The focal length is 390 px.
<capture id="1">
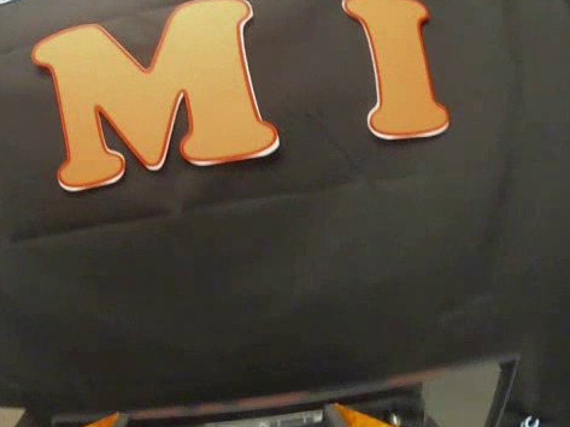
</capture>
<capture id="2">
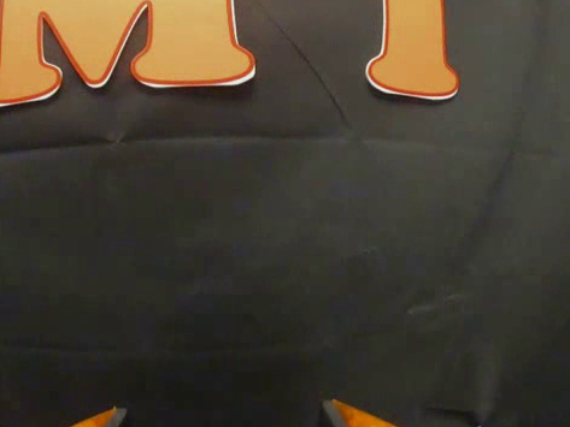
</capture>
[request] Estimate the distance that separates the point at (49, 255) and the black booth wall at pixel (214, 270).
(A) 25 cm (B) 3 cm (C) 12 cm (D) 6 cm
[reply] A
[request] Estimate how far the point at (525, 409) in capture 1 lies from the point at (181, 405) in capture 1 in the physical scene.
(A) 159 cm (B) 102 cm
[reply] B
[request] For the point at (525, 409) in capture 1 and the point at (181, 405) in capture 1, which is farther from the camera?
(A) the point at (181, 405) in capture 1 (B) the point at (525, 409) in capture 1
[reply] B
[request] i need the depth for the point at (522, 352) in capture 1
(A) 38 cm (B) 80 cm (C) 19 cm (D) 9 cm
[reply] B
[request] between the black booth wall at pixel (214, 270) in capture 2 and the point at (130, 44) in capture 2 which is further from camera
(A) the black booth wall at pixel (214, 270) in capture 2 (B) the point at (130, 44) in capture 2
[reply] A
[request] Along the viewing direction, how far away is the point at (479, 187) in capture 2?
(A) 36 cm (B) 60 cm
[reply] B
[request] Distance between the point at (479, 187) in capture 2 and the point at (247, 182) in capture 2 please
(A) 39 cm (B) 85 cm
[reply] A
